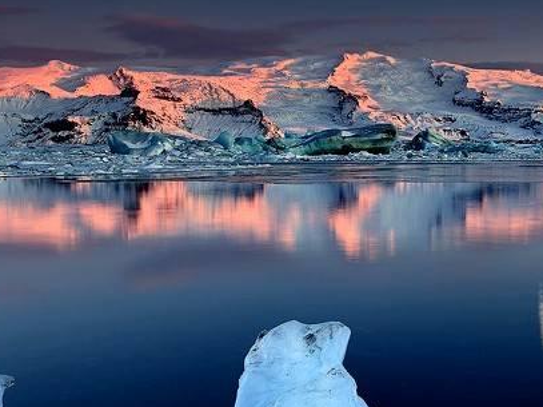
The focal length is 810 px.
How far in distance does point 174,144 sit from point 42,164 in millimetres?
19981

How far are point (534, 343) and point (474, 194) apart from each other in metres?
12.5

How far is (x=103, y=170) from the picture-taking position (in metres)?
28.7

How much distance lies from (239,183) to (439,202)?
7.70m

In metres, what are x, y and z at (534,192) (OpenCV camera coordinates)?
(5.62, -0.23, 16.85)

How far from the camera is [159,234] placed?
10462 mm

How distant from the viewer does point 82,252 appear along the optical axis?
8919mm

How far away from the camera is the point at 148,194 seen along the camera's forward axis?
1764 cm

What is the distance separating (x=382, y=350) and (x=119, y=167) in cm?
2702

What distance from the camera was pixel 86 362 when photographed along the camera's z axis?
4533mm

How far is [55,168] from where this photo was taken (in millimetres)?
30945

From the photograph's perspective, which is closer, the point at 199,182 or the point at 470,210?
the point at 470,210

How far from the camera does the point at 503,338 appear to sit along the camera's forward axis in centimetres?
471

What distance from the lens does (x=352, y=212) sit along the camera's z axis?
42.0ft

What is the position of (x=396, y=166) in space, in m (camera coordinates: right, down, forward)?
(5.21, -1.55, 33.27)

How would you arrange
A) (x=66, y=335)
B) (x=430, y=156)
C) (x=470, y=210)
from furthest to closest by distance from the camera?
(x=430, y=156) > (x=470, y=210) > (x=66, y=335)

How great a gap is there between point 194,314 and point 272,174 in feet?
70.4

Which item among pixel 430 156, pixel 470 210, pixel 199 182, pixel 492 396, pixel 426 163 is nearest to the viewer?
pixel 492 396

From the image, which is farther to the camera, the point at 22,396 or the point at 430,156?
the point at 430,156

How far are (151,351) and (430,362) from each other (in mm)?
1575

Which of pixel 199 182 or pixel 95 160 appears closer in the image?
pixel 199 182

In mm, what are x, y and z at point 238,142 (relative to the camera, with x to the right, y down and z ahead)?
(-2261, -4278, 56976)

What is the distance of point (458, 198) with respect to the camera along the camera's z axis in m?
15.7
